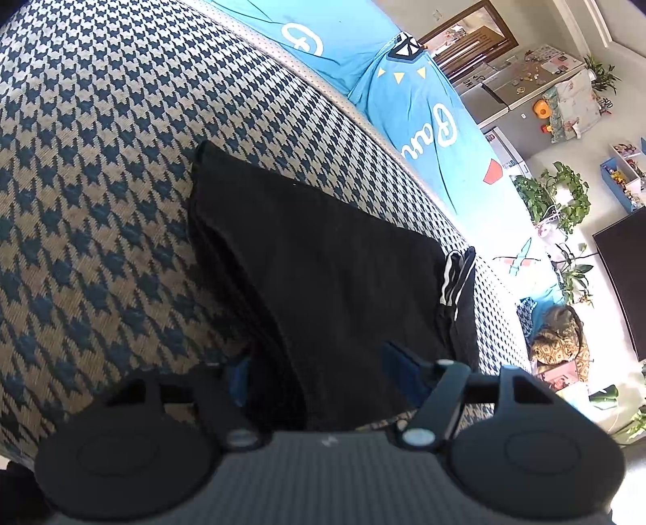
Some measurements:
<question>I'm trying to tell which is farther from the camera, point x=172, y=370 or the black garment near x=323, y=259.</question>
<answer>the black garment near x=323, y=259</answer>
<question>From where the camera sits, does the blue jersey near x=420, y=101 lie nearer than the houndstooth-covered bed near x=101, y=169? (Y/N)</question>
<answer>N</answer>
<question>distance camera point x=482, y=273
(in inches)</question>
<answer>24.7 inches</answer>
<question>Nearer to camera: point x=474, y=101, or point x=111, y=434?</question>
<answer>point x=111, y=434</answer>
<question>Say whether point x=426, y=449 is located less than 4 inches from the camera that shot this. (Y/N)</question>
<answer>Y</answer>
